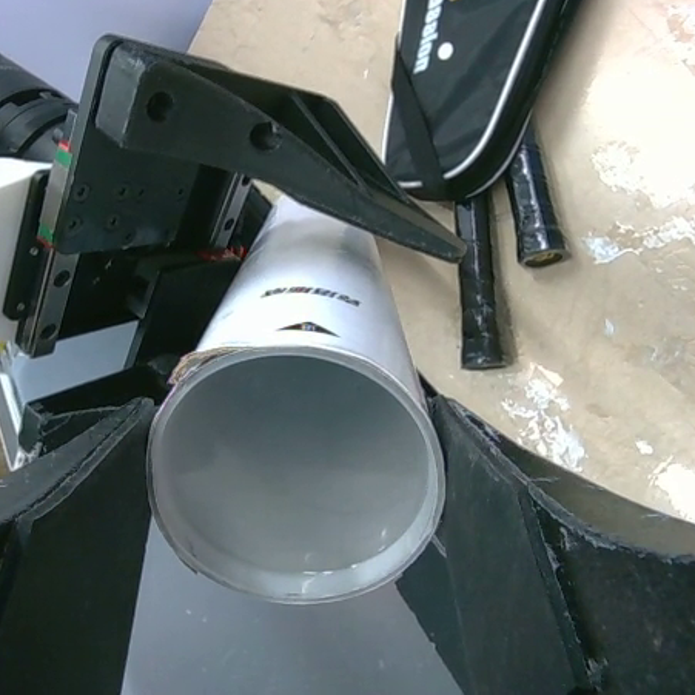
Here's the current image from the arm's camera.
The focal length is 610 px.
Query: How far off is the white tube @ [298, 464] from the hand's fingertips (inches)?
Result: 0.6
